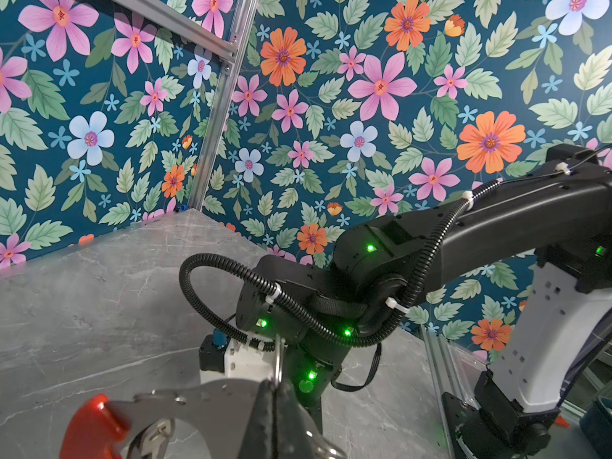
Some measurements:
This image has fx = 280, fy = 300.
the spot at pixel x=72, y=370 observed depth: 311 mm
distance camera to the spot at pixel x=346, y=138: 718 mm
the spot at pixel x=172, y=315 camera range: 446 mm
viewer distance to the spot at pixel x=579, y=247: 323 mm
Euclidean the spot at pixel x=208, y=218–the spot at pixel x=346, y=138: 421 mm
the spot at pixel x=30, y=225/the spot at pixel x=208, y=218 farther from lens: The spot at pixel x=208, y=218
